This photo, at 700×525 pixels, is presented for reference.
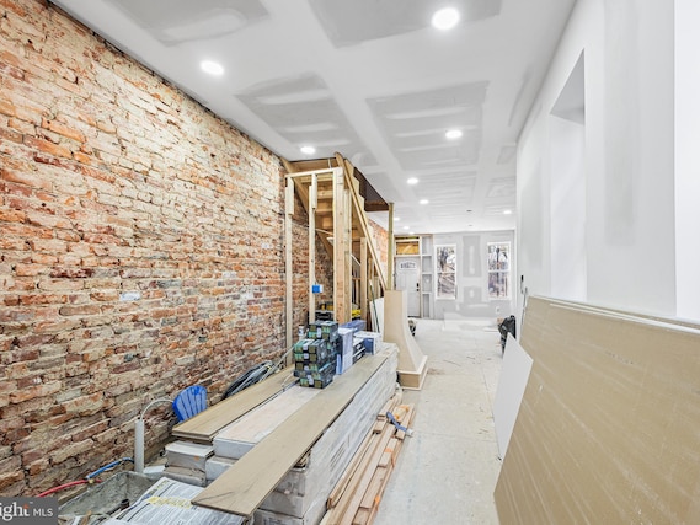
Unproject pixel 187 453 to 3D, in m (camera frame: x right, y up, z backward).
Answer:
(-0.94, -1.12, -1.80)

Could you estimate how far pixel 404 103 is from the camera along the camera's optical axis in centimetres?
269

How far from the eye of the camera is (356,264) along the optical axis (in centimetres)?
559

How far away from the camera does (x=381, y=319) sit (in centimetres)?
487

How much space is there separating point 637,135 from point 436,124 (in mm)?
2198

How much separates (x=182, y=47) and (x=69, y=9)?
0.58m

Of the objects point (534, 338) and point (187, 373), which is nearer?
point (534, 338)

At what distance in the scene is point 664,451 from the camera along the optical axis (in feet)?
2.39

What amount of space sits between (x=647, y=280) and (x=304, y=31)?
225 cm

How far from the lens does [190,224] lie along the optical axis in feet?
8.97

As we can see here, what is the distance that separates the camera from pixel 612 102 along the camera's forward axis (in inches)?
48.2

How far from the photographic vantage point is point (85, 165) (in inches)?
78.7

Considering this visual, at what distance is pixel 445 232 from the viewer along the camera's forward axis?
1001 centimetres

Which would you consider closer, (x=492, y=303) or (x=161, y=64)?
(x=161, y=64)

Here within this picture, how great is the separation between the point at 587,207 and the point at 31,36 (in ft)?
10.4

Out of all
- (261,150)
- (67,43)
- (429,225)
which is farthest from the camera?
(429,225)

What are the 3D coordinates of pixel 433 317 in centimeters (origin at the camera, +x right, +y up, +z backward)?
(301, -196, -1034)

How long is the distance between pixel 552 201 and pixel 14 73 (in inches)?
131

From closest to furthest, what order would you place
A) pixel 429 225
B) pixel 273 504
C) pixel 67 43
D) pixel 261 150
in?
pixel 273 504 < pixel 67 43 < pixel 261 150 < pixel 429 225

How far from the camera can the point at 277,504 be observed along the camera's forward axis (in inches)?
62.1

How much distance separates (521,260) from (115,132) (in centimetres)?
374

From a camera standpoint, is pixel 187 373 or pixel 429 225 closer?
pixel 187 373

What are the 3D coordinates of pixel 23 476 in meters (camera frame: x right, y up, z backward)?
(-1.75, -1.16, -1.71)
